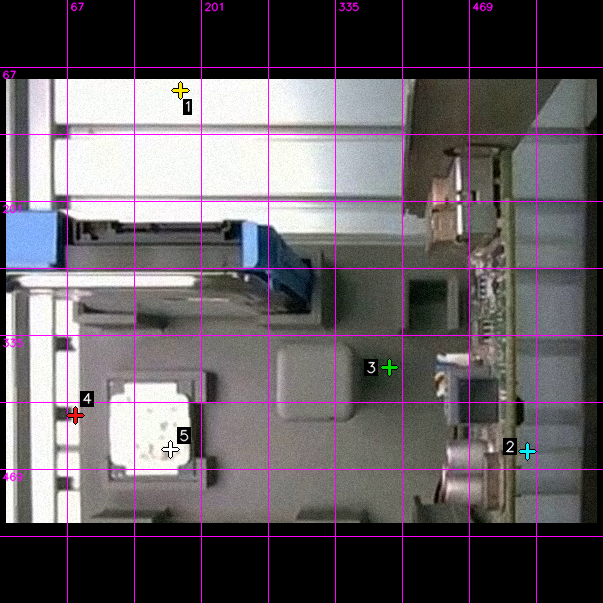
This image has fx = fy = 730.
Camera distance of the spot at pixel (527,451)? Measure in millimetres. 393
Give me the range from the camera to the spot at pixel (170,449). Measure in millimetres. 402
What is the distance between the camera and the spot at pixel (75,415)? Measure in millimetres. 437
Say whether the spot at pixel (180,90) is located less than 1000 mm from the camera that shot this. yes
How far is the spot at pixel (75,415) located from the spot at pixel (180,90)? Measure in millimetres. 194
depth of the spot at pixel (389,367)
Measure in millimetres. 405
